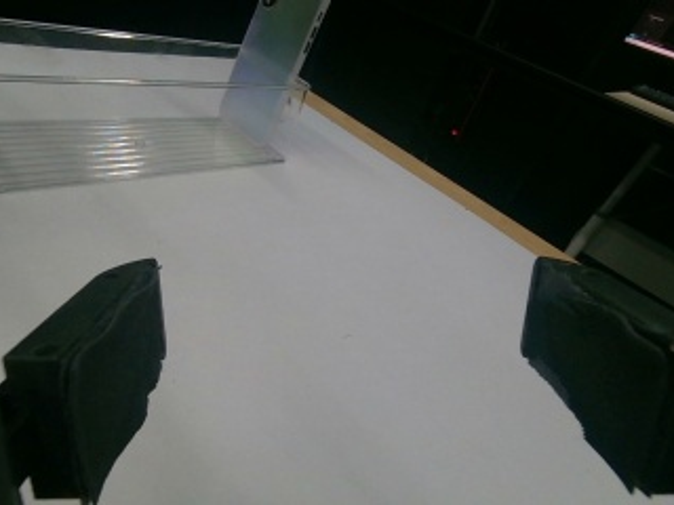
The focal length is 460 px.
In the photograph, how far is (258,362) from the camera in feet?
0.76

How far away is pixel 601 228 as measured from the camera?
1.58m

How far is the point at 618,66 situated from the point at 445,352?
1.48 meters

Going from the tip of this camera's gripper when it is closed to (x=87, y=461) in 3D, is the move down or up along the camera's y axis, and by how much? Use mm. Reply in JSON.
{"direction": "down", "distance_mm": 23}

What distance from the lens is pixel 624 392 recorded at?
0.07 meters

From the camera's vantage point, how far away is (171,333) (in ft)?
0.75

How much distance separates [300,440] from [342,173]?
0.29m

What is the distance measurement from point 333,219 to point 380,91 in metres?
1.63

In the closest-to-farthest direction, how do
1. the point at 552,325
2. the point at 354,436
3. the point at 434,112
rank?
the point at 552,325
the point at 354,436
the point at 434,112

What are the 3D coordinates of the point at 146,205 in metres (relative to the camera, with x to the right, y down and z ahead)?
(-0.131, -0.033, 0.306)

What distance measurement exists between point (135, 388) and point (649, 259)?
1.79 meters

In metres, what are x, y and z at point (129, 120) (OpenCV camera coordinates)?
(-0.183, -0.116, 0.390)

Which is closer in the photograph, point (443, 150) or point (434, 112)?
point (434, 112)

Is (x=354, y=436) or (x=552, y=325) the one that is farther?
(x=354, y=436)

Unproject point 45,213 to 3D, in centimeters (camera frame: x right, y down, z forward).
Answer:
(-17.8, -2.4, 26.6)

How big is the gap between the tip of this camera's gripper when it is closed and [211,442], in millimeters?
120

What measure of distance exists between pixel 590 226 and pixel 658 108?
46.8cm

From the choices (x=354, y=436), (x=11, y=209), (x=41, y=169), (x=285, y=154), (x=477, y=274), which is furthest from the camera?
(x=285, y=154)

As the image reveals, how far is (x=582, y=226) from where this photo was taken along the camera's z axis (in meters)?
1.61

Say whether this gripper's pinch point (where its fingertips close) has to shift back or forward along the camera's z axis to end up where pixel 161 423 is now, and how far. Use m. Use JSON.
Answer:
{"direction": "forward", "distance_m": 0.076}

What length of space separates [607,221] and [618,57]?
507 millimetres

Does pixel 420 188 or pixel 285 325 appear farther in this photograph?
pixel 420 188

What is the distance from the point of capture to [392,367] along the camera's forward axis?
26.2 cm

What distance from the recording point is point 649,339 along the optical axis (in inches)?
2.74

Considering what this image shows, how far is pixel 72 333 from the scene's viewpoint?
0.06 meters

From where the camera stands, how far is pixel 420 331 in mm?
296

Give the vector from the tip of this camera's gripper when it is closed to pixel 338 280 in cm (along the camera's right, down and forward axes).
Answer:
(0.0, 1.3, 19.7)
